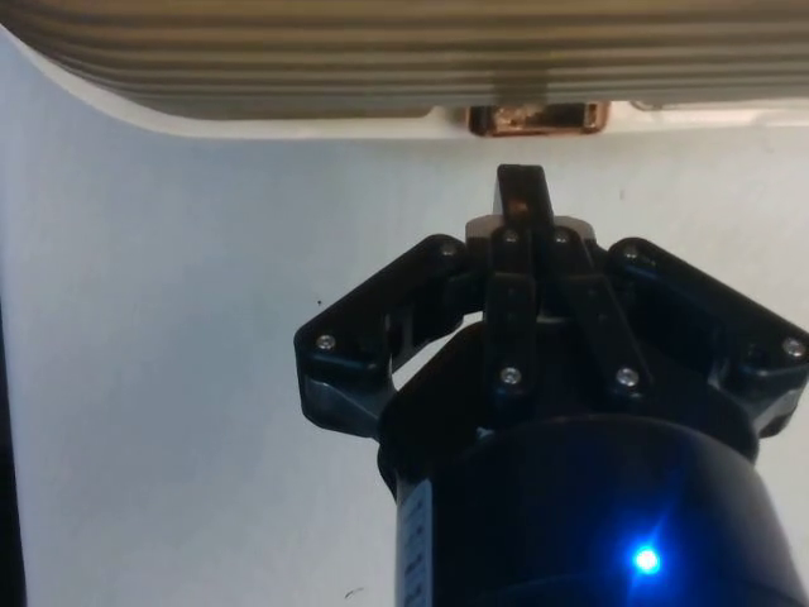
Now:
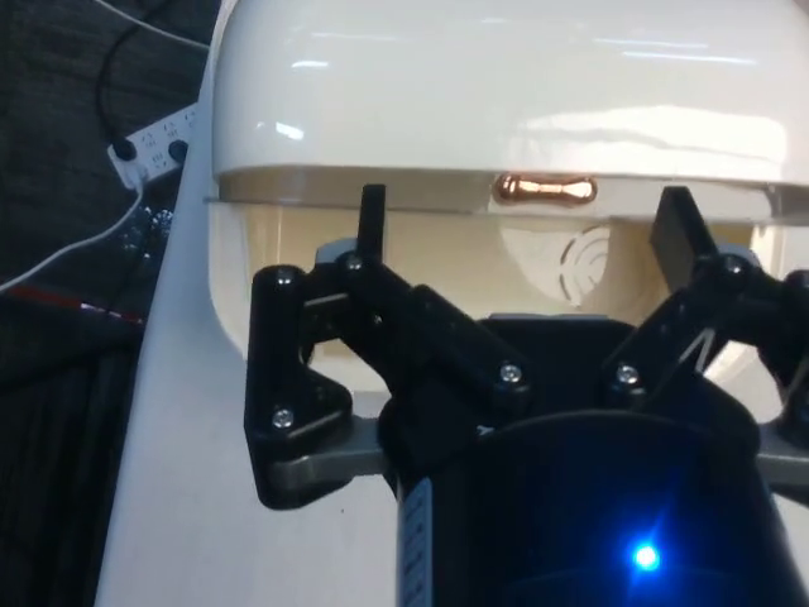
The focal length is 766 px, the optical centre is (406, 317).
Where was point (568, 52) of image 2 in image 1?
out of view
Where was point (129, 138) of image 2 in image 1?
out of view
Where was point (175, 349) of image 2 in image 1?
[24, 74]
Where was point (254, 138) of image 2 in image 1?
out of view
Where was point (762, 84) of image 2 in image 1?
out of view
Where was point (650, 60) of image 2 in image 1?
out of view
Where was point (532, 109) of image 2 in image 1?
out of view
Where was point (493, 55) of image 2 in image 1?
out of view
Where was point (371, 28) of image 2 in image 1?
out of view
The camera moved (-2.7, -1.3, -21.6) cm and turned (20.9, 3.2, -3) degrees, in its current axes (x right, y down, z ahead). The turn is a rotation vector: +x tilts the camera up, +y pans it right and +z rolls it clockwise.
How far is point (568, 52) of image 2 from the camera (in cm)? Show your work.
Match in image 1: out of view, so can't triangulate
Estimated depth: about 34.8 cm
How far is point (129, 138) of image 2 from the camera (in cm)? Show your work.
Match in image 1: out of view, so can't triangulate
Estimated depth: about 136.1 cm
